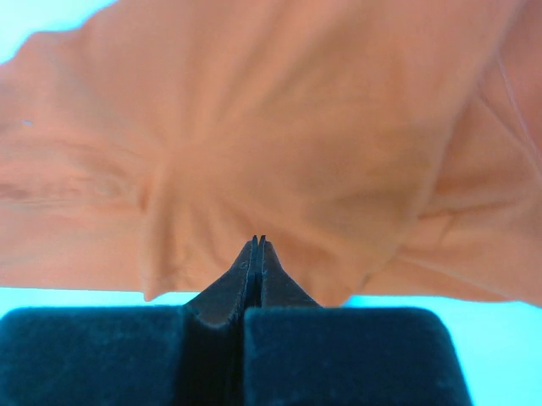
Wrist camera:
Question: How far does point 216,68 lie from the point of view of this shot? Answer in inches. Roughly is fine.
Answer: Around 7 inches.

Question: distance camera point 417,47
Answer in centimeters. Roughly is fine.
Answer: Its depth is about 14 centimeters.

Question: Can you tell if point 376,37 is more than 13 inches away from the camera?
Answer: no

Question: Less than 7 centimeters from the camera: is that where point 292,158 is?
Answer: no

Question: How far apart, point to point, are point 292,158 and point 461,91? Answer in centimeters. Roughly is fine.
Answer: Close to 8 centimeters.

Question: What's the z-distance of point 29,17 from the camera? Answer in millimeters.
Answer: 209 millimeters, roughly.

